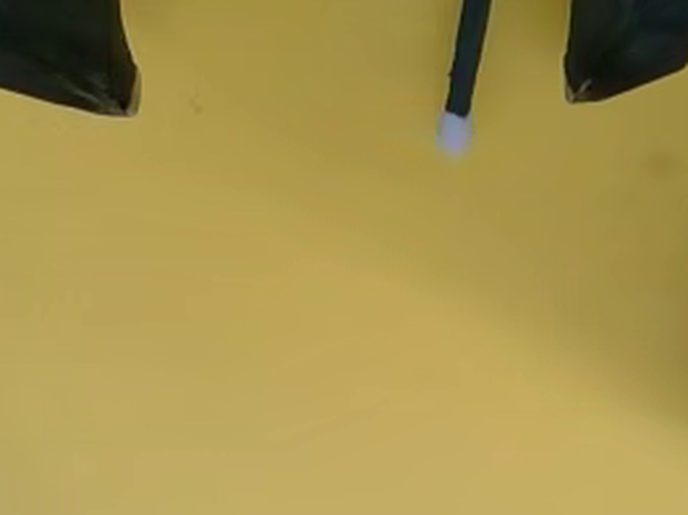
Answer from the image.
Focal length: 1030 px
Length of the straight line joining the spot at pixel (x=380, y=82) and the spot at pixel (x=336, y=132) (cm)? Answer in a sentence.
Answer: The direct distance between the spot at pixel (x=380, y=82) and the spot at pixel (x=336, y=132) works out to 1.0 centimeters.
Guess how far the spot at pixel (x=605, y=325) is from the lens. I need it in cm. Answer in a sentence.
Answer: The spot at pixel (x=605, y=325) appears at a camera distance of 14.0 centimeters.
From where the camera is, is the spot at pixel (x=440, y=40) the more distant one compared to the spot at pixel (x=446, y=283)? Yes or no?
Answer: no
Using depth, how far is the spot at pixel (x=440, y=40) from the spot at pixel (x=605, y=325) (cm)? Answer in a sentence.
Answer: The distance of the spot at pixel (x=440, y=40) from the spot at pixel (x=605, y=325) is about 5.1 centimeters.
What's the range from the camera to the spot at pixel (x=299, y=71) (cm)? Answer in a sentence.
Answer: The spot at pixel (x=299, y=71) has a depth from the camera of 11.8 centimeters.
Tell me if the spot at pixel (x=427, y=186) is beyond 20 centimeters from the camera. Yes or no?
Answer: no
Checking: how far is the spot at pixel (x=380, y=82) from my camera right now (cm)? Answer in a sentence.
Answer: The scene depth at the spot at pixel (x=380, y=82) is 11.6 centimeters.
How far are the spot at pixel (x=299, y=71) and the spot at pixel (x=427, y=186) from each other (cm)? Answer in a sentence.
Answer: Between the spot at pixel (x=299, y=71) and the spot at pixel (x=427, y=186), the distance is 2.2 centimeters.
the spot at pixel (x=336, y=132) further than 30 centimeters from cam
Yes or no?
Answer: no
